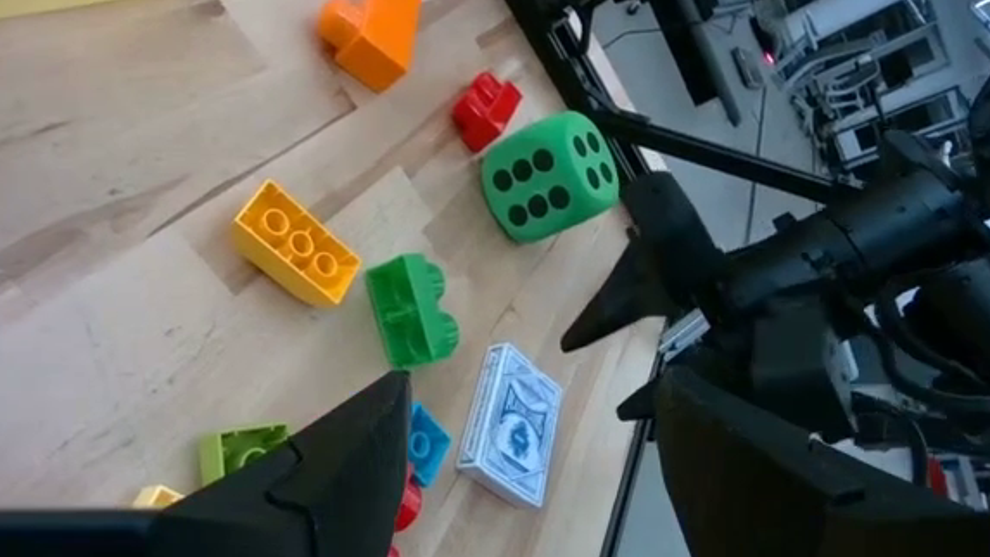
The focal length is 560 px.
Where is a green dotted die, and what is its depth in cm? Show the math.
Position in the image: (550, 177)
Endpoints: (487, 203), (609, 149)
Apparent size = √((609 − 487)² + (203 − 149)²) = 133 px
True size ≈ 10.5 cm
Distance = focal length × true size ÷ apparent size = 560 × 10.5 ÷ 133 = 44.2 cm
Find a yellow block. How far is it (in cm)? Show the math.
Position in the image: (294, 244)
Endpoints: (244, 205), (345, 296)
Apparent size = √((345 − 244)² + (296 − 205)²) = 136 px
True size ≈ 6.5 cm
Distance = focal length × true size ÷ apparent size = 560 × 6.5 ÷ 136 = 26.8 cm
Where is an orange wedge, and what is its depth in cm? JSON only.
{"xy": [372, 18], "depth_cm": 34.9}
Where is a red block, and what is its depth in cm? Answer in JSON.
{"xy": [486, 108], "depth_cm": 43.0}
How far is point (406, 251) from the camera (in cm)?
36.3
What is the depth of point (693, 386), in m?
0.096
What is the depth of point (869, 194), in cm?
28.4
